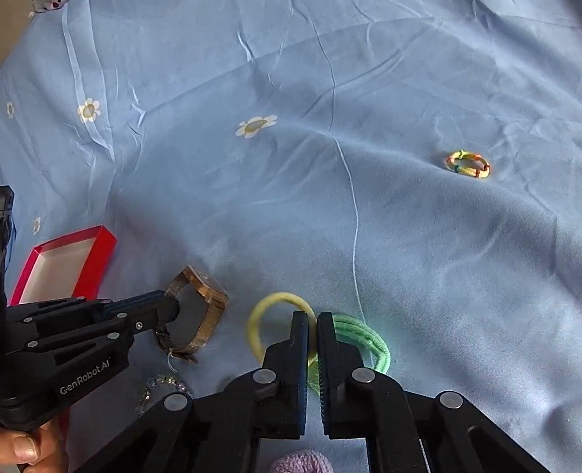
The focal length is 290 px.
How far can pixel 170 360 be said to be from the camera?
0.16m

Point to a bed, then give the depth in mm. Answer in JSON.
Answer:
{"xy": [395, 65], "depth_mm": 246}

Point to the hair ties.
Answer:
(351, 336)

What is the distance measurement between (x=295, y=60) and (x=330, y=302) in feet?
0.92

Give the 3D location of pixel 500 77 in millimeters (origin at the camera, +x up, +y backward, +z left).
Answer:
(165, -198, -207)

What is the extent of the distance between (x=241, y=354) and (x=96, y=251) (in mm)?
207

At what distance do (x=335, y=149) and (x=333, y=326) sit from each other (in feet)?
0.45

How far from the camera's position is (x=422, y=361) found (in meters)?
0.11

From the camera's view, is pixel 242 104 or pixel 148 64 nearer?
pixel 242 104

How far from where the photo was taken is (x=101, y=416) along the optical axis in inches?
5.87

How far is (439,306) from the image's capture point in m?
0.11

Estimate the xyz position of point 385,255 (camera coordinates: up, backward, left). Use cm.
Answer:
(-1.0, -14.1, -4.8)

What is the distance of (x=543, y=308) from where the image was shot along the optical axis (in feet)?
0.30

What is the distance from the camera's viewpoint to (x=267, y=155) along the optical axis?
23.8cm

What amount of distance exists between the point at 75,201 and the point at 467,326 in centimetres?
57.5

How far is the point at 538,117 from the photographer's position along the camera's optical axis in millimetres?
167

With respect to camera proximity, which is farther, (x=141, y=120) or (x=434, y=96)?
(x=141, y=120)

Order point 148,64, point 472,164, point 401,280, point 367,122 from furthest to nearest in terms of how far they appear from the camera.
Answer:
point 148,64 → point 367,122 → point 472,164 → point 401,280

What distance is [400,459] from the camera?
4.4 cm
